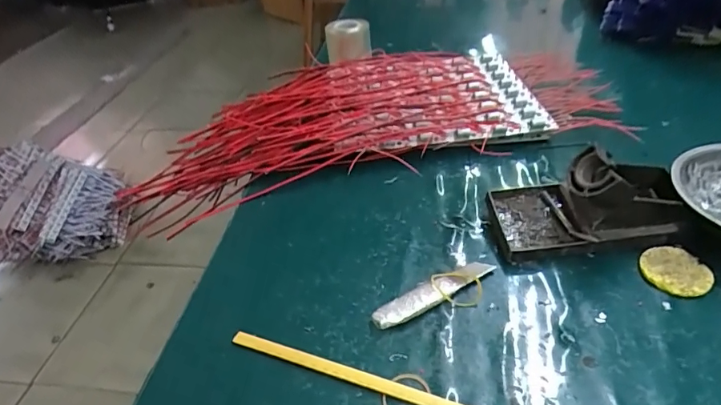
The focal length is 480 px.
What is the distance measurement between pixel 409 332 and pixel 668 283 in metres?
0.196

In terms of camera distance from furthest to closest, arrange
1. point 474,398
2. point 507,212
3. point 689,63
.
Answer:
point 689,63
point 507,212
point 474,398

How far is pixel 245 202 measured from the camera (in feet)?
1.577

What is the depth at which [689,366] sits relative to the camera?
305mm

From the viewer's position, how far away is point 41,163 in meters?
1.566

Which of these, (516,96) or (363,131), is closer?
(363,131)

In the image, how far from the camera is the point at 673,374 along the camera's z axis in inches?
11.90

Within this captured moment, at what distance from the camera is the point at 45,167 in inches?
61.37

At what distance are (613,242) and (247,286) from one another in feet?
0.974

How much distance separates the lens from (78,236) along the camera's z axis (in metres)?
1.500

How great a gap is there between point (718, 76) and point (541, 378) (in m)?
0.558

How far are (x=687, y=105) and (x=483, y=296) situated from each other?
443 millimetres

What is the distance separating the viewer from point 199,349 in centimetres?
34.6

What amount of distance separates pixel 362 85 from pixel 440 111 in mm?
143

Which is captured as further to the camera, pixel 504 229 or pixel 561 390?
pixel 504 229

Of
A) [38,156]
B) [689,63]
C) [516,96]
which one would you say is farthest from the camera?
[38,156]

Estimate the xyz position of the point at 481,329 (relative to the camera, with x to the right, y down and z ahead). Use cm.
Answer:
(8.6, 9.1, 34.0)

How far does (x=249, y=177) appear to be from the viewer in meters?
0.521

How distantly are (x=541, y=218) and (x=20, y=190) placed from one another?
5.335ft

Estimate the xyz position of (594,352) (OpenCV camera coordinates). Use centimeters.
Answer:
(15.7, 10.1, 32.0)

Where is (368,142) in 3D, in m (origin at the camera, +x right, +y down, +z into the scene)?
(0.009, -0.063, 0.503)

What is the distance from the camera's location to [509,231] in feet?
1.321
